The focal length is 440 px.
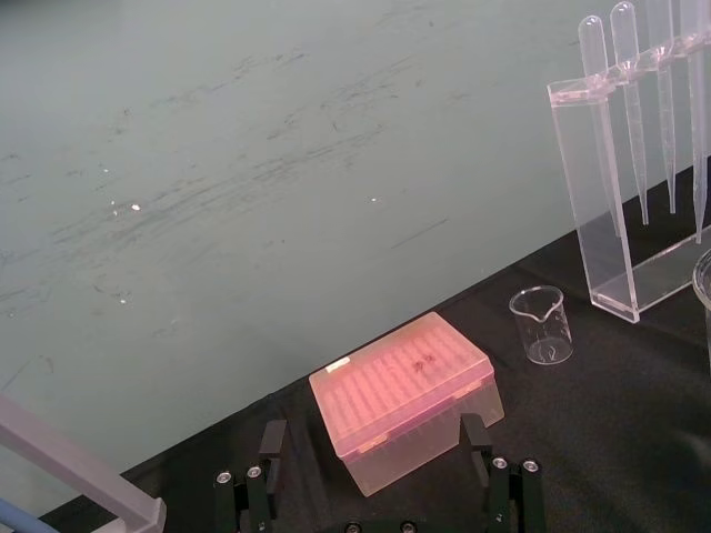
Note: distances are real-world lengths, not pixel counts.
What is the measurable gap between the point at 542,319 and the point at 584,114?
0.14 meters

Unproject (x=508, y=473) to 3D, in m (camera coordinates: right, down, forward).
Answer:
(0.048, 0.066, 0.140)

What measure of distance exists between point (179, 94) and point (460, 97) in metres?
0.39

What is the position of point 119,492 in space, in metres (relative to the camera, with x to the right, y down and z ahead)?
(-0.189, 0.178, 0.344)

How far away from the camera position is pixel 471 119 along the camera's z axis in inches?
26.49

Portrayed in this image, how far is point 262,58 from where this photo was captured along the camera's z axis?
56.1 cm

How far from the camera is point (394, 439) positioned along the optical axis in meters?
0.28

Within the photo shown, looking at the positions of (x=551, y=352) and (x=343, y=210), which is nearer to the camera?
(x=551, y=352)

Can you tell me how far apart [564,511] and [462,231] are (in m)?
0.54

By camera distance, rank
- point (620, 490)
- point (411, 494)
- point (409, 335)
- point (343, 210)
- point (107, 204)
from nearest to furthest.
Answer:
1. point (620, 490)
2. point (411, 494)
3. point (409, 335)
4. point (107, 204)
5. point (343, 210)

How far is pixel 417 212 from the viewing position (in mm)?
691

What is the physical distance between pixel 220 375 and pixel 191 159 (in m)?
0.32

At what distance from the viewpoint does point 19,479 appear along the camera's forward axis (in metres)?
0.64

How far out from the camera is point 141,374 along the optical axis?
637 millimetres

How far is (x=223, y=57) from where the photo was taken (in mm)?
548

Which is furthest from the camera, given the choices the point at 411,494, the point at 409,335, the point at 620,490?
the point at 409,335

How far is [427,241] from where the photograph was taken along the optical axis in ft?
2.33

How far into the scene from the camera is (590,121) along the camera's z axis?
0.29 m

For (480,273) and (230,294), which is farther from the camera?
(480,273)

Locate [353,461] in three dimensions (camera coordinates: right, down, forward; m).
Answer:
(-0.003, 0.124, 0.278)

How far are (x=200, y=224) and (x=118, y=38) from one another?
23.7 centimetres

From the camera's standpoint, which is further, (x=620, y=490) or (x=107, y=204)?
(x=107, y=204)

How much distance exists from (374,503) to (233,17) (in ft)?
1.81
